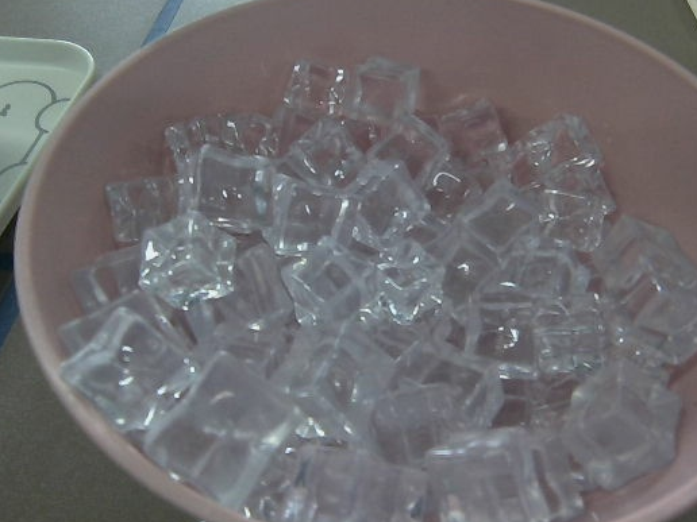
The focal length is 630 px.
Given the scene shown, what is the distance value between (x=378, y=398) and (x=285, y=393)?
2.6cm

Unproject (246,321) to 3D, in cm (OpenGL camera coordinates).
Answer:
(-2.8, -1.7, -17.4)

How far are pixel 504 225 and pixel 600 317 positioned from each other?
0.04 meters

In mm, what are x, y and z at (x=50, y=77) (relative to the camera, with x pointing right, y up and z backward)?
(-164, 101, -352)

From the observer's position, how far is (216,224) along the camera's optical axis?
194 mm

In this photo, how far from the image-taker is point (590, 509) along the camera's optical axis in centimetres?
14.0

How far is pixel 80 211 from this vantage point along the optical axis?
177mm

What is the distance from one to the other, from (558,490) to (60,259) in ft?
0.43

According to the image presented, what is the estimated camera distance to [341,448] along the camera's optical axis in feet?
0.49

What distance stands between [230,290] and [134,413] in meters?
0.05

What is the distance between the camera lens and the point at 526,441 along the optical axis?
151 millimetres

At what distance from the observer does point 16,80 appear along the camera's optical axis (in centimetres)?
35.2

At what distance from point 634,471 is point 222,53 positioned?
18.3 cm

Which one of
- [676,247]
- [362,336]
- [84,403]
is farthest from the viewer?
[676,247]

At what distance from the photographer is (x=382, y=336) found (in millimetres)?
183

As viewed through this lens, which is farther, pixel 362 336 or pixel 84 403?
pixel 362 336

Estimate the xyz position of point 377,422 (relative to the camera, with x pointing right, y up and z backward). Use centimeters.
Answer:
(0.7, -4.1, -15.9)

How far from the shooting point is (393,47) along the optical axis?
241 mm

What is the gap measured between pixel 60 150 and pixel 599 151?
0.576 feet

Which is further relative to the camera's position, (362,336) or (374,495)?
(362,336)

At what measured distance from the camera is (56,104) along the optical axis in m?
0.34

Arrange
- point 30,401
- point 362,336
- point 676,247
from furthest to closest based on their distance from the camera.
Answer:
point 30,401
point 676,247
point 362,336
